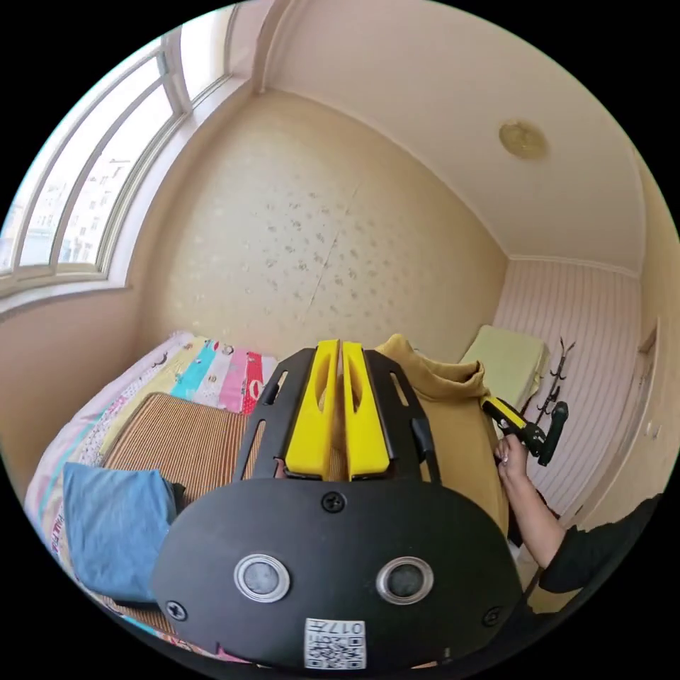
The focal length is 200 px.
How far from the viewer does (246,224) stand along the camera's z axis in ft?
4.050

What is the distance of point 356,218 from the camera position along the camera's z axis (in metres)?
1.481

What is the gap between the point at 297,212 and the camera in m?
1.330

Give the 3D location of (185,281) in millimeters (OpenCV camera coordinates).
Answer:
(-1189, -494, 1192)

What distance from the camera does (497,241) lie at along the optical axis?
2.102 meters

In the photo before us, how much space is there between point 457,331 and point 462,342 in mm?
205

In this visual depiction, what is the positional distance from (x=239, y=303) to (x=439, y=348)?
208.4cm

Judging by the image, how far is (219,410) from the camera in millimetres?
737

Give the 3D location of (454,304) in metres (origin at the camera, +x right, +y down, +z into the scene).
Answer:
(1.291, -0.489, 2.063)

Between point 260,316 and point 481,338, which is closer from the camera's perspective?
point 260,316

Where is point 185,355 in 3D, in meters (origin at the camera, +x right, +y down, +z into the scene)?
(-0.945, 0.051, 0.981)

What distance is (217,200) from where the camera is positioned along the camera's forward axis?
109.8 cm

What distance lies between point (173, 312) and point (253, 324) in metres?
0.678

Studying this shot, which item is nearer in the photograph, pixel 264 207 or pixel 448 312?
pixel 264 207

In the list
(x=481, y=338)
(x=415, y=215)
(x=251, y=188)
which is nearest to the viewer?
(x=251, y=188)

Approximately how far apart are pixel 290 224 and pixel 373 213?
0.728 m

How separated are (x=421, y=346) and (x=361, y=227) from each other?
132.5 centimetres

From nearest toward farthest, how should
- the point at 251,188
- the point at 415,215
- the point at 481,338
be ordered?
the point at 251,188 < the point at 415,215 < the point at 481,338

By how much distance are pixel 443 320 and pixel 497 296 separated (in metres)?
1.234

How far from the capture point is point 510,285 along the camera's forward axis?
2.249 metres

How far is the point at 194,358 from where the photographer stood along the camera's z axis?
3.299ft

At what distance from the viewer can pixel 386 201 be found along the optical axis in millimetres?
1508
